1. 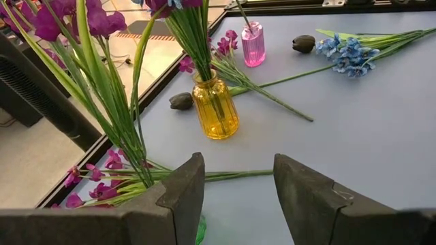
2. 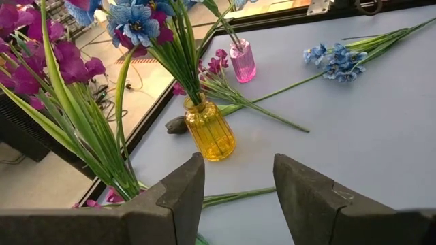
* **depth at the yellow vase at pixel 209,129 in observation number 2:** 33 cm.
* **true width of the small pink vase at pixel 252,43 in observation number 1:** 5 cm.
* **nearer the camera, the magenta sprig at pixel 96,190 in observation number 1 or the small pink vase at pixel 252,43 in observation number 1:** The magenta sprig.
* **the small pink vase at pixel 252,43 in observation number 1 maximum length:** 9 cm.
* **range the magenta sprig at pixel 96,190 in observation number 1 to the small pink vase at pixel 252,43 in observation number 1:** 39 cm.
